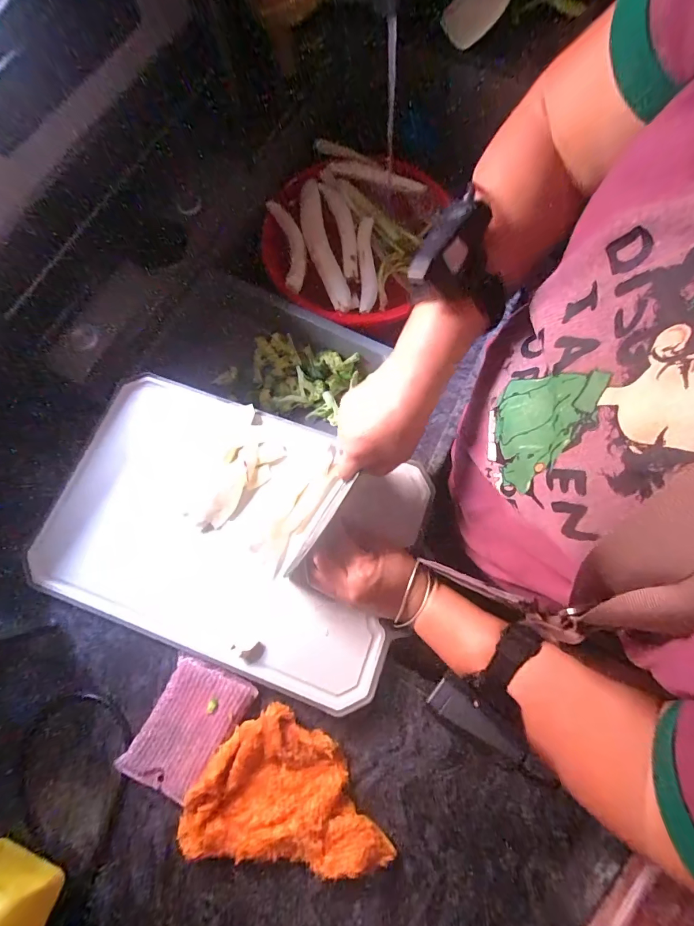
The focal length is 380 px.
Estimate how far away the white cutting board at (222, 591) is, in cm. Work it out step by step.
Endpoints: (58, 497), (391, 637)
Actual size ≈ 38.0 cm
Size in the image = √((391 - 58)² + (637 - 497)²) = 361 px
Distance = focal length × actual size / size in the image = 380 × 38.0 / 361 = 40.0 cm
